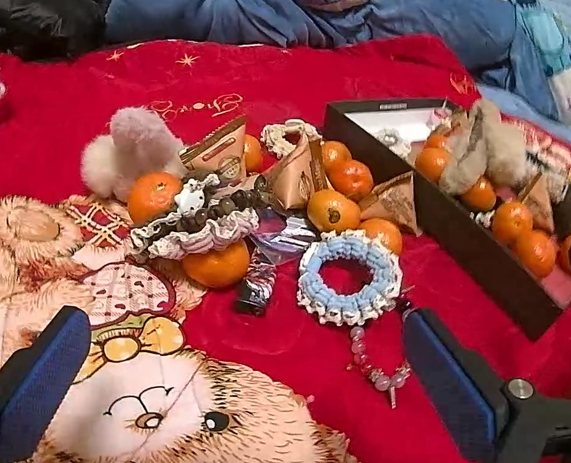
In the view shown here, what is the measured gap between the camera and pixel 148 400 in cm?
16.4

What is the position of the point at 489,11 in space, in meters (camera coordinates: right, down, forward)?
(0.472, -0.470, 0.632)

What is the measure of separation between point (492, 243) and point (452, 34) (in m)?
0.628

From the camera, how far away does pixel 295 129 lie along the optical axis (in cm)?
37.3

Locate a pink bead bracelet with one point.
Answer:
(376, 360)

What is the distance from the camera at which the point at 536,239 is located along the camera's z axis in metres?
0.246

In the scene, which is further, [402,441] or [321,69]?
[321,69]

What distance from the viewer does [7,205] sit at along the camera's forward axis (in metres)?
0.234

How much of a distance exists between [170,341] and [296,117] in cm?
32.7

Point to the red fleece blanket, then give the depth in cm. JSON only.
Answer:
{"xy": [185, 88], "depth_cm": 49.0}

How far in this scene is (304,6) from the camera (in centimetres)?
67.9

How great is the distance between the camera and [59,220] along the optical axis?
245 mm

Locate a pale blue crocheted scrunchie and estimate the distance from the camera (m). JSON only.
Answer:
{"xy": [349, 279], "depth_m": 0.247}

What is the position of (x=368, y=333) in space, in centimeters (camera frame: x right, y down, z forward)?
(5.1, 6.2, 21.8)

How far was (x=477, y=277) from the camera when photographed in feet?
0.821

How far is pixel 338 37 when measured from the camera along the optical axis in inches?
28.97

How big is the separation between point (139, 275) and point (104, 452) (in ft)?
0.384

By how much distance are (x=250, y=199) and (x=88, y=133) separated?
0.782 feet

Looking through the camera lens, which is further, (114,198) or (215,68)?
(215,68)

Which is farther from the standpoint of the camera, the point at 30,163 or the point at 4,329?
the point at 30,163
